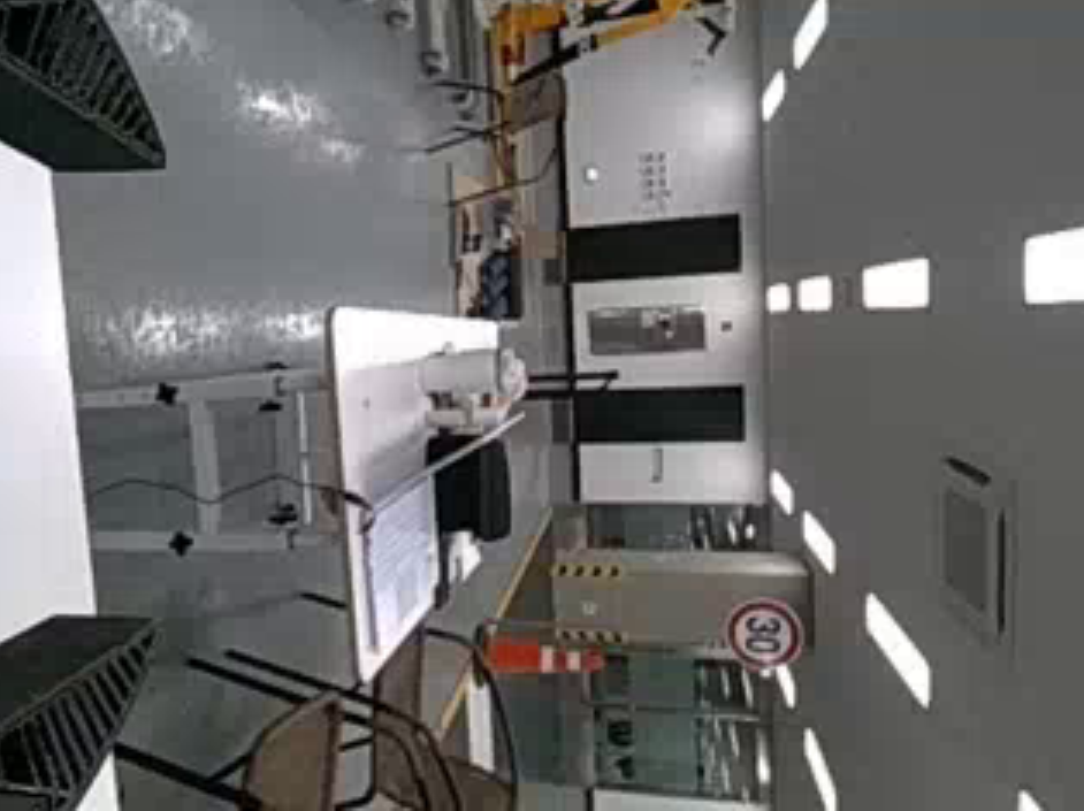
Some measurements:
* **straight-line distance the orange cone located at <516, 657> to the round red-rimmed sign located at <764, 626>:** 5 feet
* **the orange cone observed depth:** 16 feet
